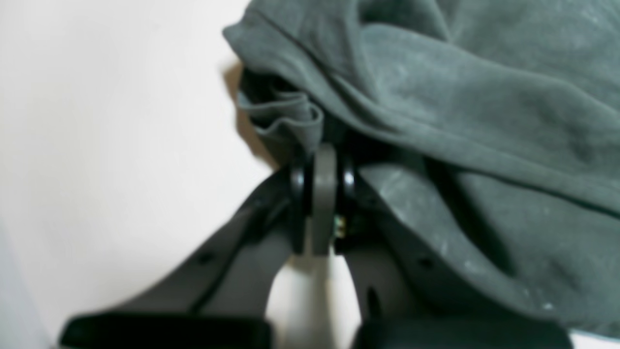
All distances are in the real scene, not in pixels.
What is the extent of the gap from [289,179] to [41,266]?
14.5 centimetres

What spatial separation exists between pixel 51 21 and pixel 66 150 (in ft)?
0.219

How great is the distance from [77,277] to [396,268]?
0.524 feet

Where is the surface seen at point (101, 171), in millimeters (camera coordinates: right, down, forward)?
(-108, -3, 131)

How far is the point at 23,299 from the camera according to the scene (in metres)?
0.134

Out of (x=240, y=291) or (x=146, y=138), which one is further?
(x=146, y=138)

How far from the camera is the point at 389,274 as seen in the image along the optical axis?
0.222ft

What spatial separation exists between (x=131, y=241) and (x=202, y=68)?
3.68 inches

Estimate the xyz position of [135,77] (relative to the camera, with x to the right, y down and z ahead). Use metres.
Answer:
(-0.090, -0.050, 0.130)

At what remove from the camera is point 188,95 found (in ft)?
0.427

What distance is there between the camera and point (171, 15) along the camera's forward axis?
5.12 inches

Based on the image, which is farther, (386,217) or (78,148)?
(78,148)

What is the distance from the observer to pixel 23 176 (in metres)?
0.133

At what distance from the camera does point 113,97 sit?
0.429 feet

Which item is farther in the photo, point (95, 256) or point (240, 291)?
point (95, 256)

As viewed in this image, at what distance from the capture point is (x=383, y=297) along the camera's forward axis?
7.2cm

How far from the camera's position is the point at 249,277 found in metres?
0.072

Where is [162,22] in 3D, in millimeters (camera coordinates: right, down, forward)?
(-76, -77, 130)

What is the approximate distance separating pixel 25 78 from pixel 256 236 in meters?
0.159

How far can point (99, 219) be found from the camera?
13.2cm

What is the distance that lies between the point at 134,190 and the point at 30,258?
0.068m
